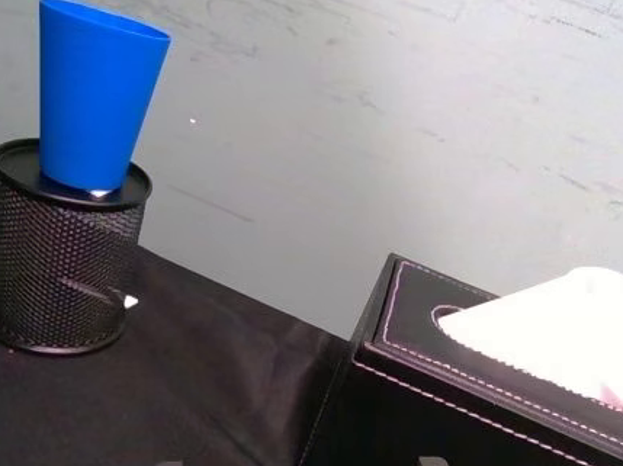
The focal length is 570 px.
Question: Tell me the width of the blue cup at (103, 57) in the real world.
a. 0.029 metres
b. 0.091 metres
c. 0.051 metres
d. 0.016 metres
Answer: c.

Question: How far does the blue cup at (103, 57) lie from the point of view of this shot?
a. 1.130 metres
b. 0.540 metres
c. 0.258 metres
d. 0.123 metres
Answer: c.

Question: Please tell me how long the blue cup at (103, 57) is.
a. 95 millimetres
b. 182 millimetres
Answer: a.

